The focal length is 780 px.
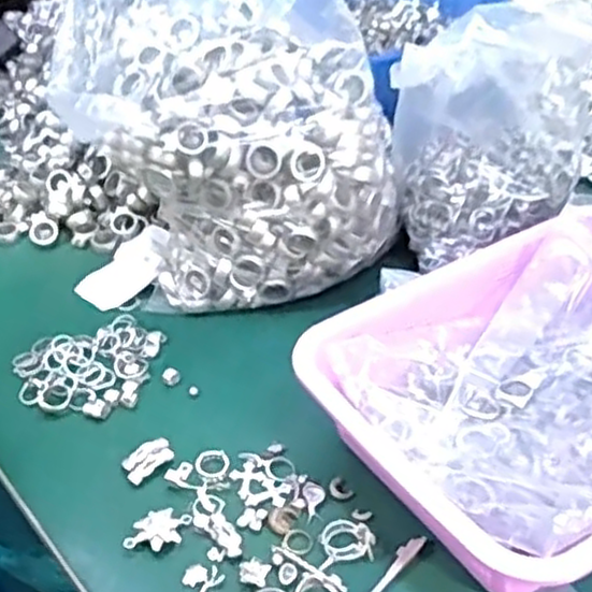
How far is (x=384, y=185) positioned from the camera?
0.632m

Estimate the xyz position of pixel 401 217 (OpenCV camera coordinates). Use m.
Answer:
(0.085, -0.060, 0.676)

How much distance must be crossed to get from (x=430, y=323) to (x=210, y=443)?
0.174 metres

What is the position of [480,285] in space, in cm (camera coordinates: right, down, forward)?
(12.8, -0.4, 57.1)

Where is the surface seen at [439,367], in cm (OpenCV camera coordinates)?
(9.8, 5.2, 54.5)

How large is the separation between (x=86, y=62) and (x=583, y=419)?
0.457 m

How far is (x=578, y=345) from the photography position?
534 mm

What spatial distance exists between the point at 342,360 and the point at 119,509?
175 mm

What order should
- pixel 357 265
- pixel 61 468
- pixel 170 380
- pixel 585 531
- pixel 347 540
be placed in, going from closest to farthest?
1. pixel 585 531
2. pixel 347 540
3. pixel 61 468
4. pixel 170 380
5. pixel 357 265

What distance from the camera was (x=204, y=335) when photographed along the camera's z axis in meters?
0.629

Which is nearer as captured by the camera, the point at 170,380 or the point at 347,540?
the point at 347,540

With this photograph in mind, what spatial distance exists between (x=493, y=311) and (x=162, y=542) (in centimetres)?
28.0

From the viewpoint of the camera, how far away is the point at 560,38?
3.161 feet

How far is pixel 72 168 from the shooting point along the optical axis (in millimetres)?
760

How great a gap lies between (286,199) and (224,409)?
0.161 meters

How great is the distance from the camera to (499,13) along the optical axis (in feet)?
1.913

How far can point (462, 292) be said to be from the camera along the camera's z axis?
1.860 ft

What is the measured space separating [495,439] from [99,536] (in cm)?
25.7

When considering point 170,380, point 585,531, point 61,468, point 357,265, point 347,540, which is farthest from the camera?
point 357,265

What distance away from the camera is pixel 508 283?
1.887 feet

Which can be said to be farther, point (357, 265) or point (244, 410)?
point (357, 265)

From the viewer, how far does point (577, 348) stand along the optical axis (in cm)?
53.3

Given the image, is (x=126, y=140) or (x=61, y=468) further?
(x=126, y=140)
